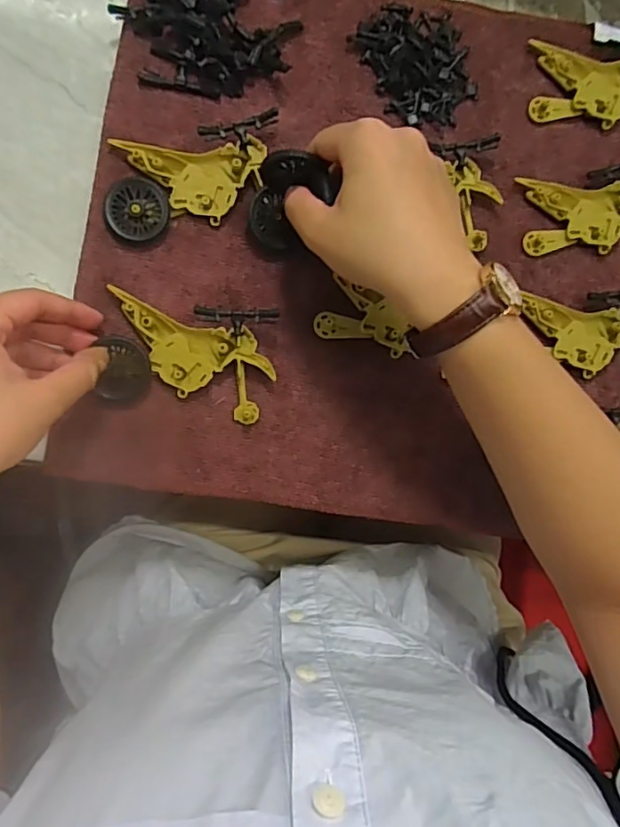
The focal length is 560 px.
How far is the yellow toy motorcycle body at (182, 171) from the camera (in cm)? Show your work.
Edges: (107, 143), (278, 110)
Real span ≈ 10.4 cm
Apparent span = √((278 − 107)² + (143 − 110)²) = 174 px
Depth = focal length × real span ÷ apparent span = 560 × 10.4 ÷ 174 = 33.5 cm
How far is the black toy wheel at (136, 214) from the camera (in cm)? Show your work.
Edges: (136, 176), (137, 245)
Real span ≈ 4.1 cm
Apparent span = √((137 − 136)² + (245 − 176)²) = 69 px
Depth = focal length × real span ÷ apparent span = 560 × 4.1 ÷ 69 = 33.3 cm
